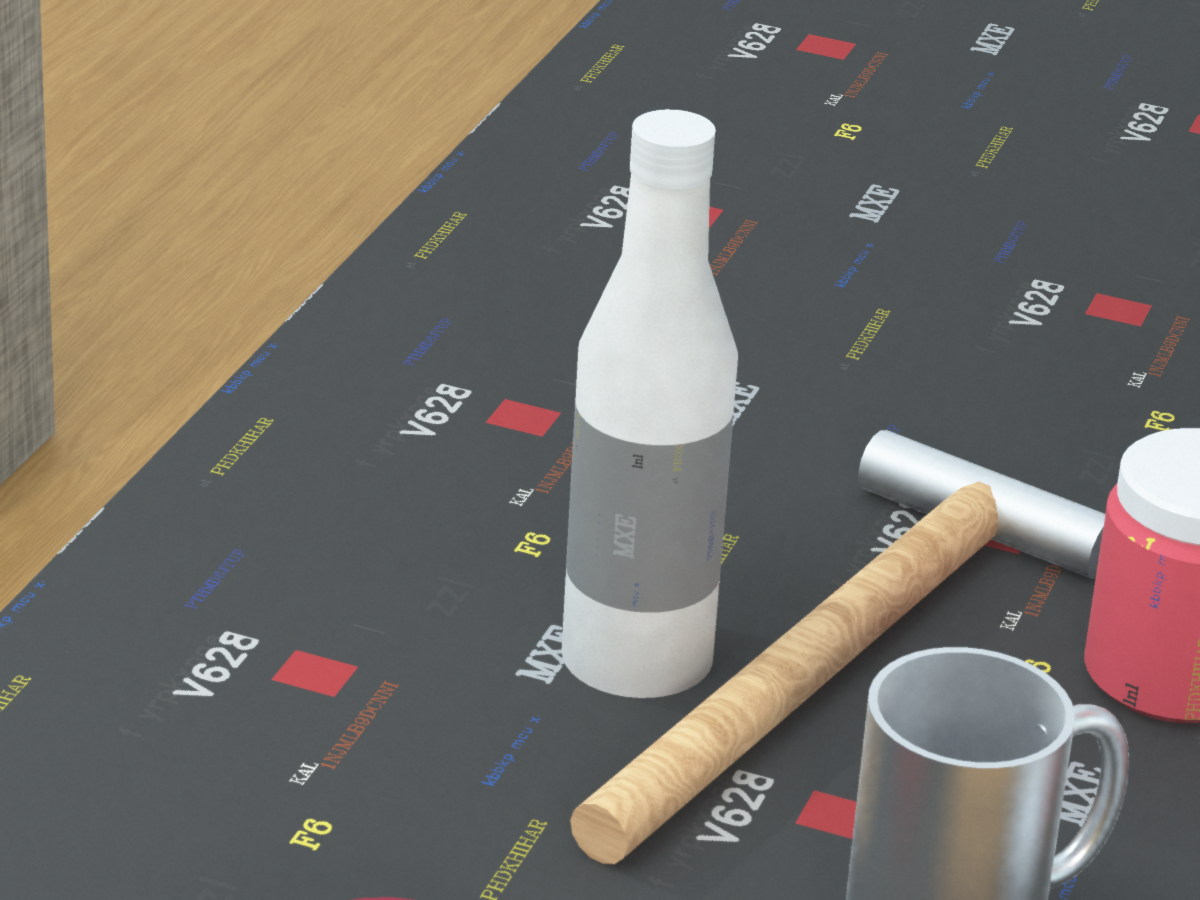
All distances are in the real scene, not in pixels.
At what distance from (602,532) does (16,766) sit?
236mm

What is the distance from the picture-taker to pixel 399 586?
142.5 cm

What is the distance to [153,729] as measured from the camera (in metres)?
1.33

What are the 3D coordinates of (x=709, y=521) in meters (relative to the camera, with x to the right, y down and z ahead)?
(0.042, 0.027, 1.337)

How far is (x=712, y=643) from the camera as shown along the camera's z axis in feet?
4.53

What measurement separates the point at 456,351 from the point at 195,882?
39.5cm

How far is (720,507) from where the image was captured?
1.34m

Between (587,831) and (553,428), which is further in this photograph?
(553,428)

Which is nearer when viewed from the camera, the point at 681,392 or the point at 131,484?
the point at 681,392

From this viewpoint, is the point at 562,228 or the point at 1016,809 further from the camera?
the point at 562,228

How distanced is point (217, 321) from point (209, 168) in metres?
0.27

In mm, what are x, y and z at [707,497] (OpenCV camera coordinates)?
(41, 18, 1330)

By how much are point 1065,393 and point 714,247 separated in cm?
19.8

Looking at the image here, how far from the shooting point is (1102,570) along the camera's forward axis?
136.4 centimetres

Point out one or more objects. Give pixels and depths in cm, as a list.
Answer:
- hammer (841, 626): 137.5 cm

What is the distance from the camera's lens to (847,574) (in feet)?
4.75

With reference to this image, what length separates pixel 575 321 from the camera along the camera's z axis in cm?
161.8

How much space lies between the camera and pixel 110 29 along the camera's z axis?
3.33 metres
